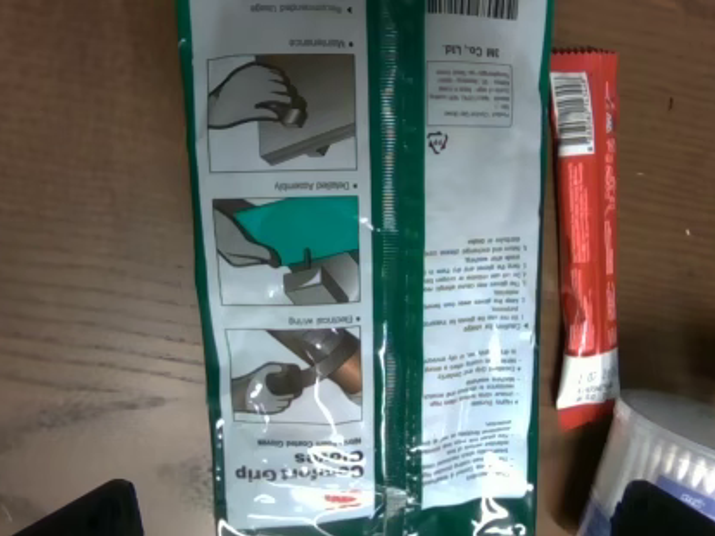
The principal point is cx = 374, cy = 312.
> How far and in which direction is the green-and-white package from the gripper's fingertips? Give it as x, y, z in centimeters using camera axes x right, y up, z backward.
(-0.2, 10.6, -9.9)
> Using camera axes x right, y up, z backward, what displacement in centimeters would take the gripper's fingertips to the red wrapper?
(8.3, 12.9, -12.5)
